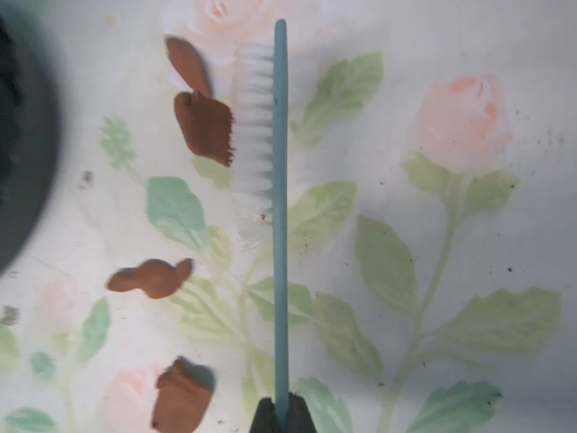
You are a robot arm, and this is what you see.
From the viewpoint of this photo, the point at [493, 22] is 161 millimeters away.
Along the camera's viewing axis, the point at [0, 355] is 163 millimeters out.
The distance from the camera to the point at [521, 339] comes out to 134 millimeters.
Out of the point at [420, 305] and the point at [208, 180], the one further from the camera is the point at [208, 180].
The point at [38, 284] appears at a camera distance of 167 millimeters.
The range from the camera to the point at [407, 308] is 142 millimeters.
